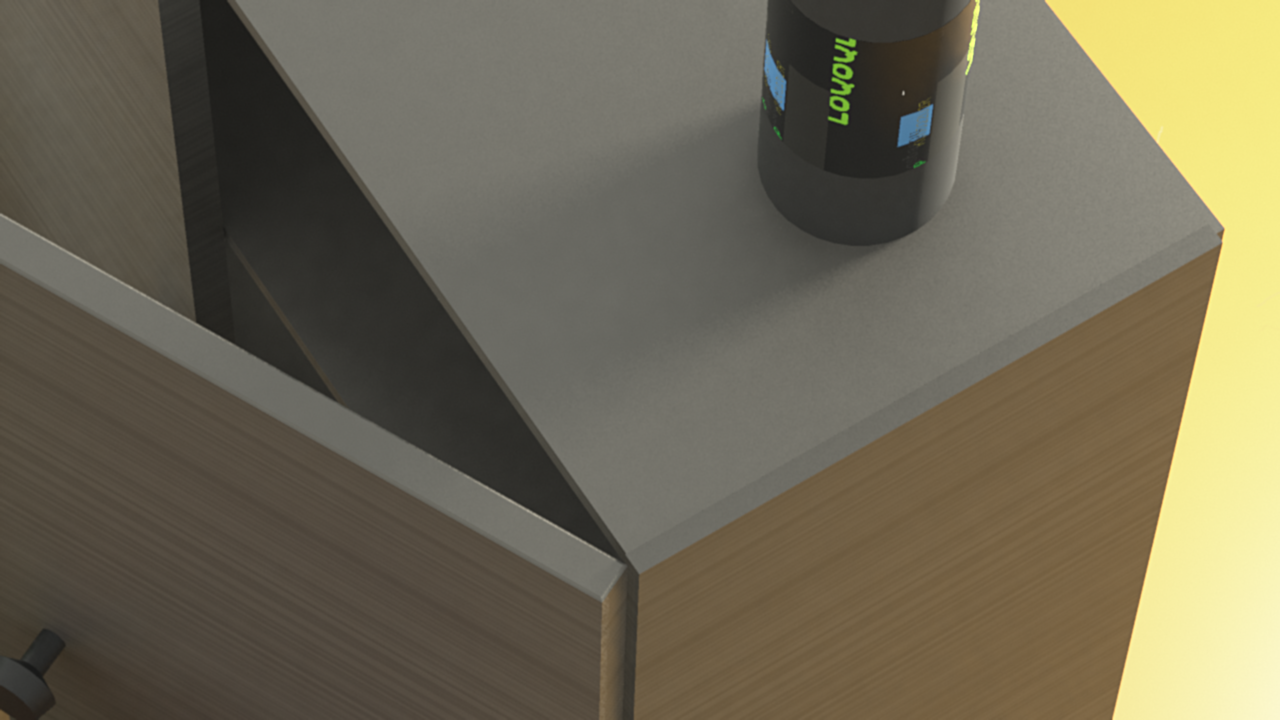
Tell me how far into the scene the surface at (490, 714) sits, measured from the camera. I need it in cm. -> ~163 centimeters
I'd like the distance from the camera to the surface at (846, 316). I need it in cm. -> ~156 centimeters
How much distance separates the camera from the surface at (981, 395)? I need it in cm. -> ~156 centimeters
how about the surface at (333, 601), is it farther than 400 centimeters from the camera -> no
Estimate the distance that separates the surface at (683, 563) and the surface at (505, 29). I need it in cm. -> ~18 centimeters
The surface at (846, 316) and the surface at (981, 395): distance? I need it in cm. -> ~5 centimeters
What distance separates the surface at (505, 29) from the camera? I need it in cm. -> ~161 centimeters
